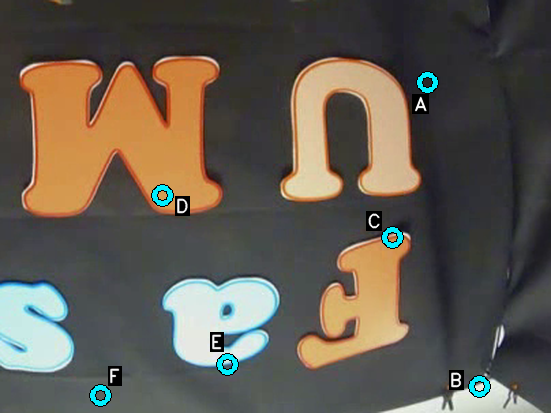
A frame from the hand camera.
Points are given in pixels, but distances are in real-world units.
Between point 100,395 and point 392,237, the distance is 74.7 cm.
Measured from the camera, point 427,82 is 94.4 cm away.
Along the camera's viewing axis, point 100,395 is 80.8 cm out.
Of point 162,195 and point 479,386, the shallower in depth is point 162,195.
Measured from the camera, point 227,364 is 89.5 cm away.
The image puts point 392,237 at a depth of 95.5 cm.
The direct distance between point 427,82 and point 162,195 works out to 66.8 cm.
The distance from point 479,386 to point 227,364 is 85.6 cm.
